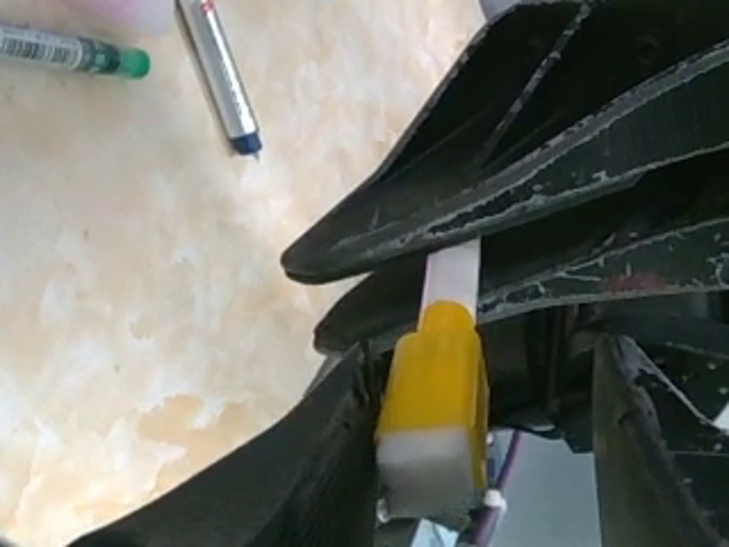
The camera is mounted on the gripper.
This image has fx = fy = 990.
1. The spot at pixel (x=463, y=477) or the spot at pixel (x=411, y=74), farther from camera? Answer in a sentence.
I'd go with the spot at pixel (x=411, y=74).
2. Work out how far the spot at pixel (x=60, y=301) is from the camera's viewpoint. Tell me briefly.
Roughly 279 mm from the viewpoint.
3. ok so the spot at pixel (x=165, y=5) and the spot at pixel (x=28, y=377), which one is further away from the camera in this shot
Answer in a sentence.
I think the spot at pixel (x=165, y=5).
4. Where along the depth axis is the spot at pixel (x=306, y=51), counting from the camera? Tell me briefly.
Maybe 410 mm.
